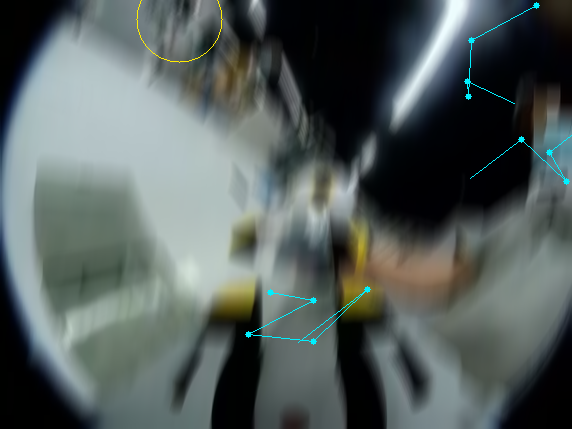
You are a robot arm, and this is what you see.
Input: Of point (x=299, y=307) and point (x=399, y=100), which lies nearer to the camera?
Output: Comparing point (x=299, y=307) with point (x=399, y=100), the nearer to the camera is point (x=299, y=307).
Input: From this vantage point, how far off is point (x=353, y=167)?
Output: Along the camera's viewing axis, point (x=353, y=167) is 17.9 ft out.
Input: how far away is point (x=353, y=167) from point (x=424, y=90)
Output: Measured in 3D, the distance from point (x=424, y=90) to point (x=353, y=167) is 11.8 ft.
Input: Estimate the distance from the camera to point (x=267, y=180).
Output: The scene depth at point (x=267, y=180) is 4.2 ft.
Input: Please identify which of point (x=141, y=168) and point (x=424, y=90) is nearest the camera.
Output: Between point (x=141, y=168) and point (x=424, y=90), the one more in the foreground is point (x=141, y=168).
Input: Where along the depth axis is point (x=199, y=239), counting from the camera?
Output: The scene depth at point (x=199, y=239) is 1.1 ft.
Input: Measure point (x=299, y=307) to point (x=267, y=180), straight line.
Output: The actual distance between point (x=299, y=307) and point (x=267, y=180) is close to 4.0 ft.
